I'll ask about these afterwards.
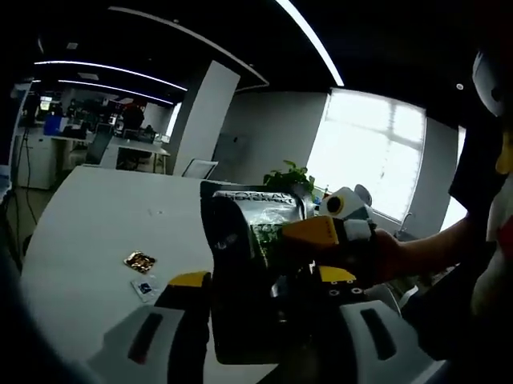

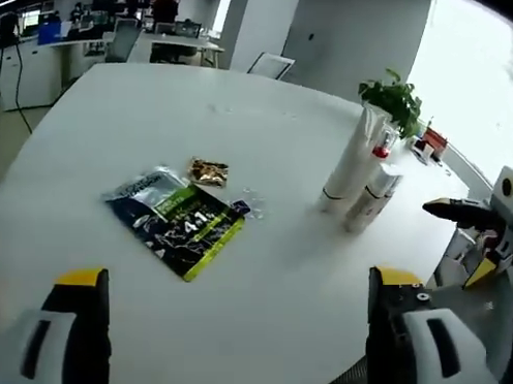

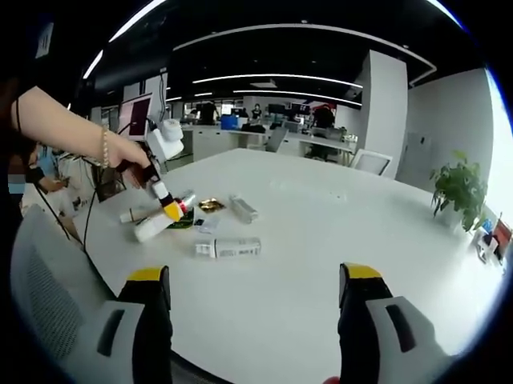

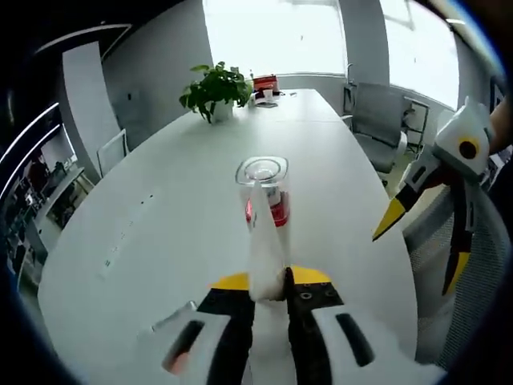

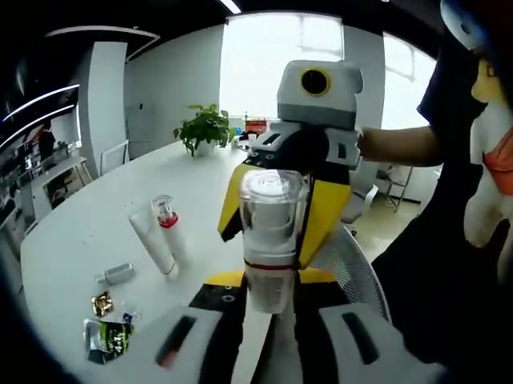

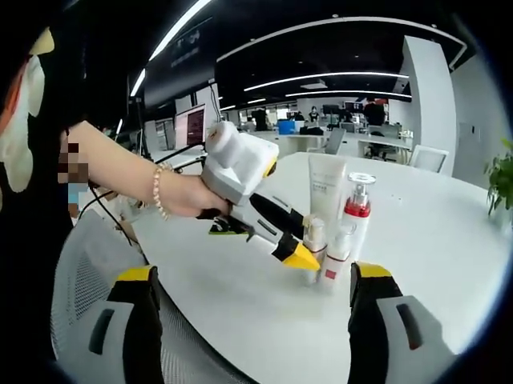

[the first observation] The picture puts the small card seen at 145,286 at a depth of 0.24 metres.
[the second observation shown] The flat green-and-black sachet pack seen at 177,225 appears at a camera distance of 0.25 metres.
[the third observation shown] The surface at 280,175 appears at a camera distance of 0.74 metres.
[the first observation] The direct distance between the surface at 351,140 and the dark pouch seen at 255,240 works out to 2.73 metres.
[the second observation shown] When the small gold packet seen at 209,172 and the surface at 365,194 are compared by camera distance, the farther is the small gold packet seen at 209,172.
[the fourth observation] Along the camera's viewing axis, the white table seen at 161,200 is 0.39 metres out.
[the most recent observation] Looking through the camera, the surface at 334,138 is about 2.01 metres away.
